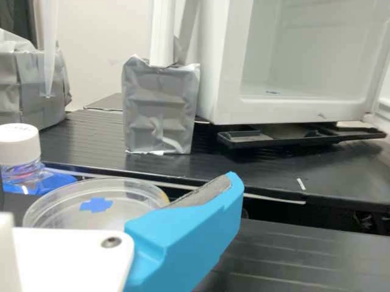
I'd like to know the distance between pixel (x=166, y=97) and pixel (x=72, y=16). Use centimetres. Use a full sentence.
From pixel (x=166, y=97) to pixel (x=72, y=16) it is 85.5 centimetres.
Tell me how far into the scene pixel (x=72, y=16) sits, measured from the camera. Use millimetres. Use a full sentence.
Along the camera's viewing axis, pixel (x=72, y=16) is 966 millimetres out.
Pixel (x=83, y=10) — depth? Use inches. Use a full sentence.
From the lens, pixel (x=83, y=10) is about 37.6 inches away.
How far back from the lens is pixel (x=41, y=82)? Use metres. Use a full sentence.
Relative to the camera, pixel (x=41, y=82) sits at a depth of 0.393 metres.
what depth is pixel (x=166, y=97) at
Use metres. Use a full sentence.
Looking through the camera, pixel (x=166, y=97) is about 0.336 metres away.
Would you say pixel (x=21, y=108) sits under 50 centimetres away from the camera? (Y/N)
Y.
